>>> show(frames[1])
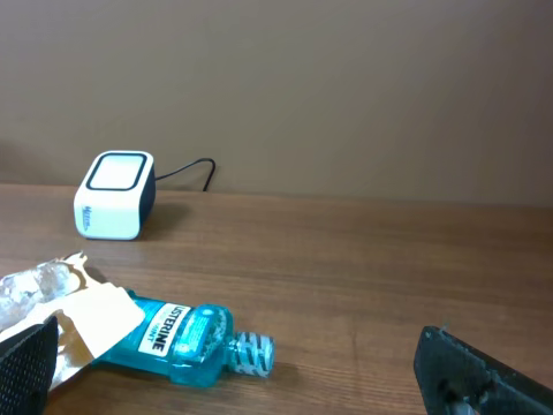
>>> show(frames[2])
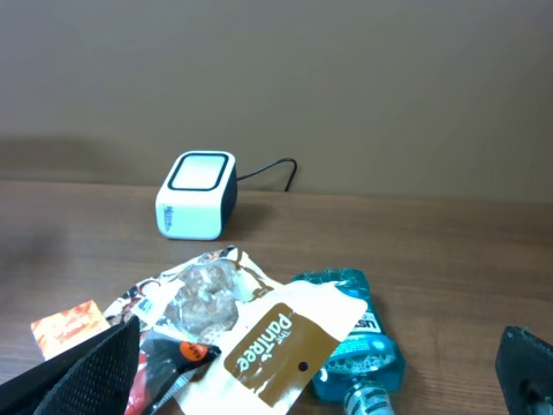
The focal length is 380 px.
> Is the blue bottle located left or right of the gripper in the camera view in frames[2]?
right
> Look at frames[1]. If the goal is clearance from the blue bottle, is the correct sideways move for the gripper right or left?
right
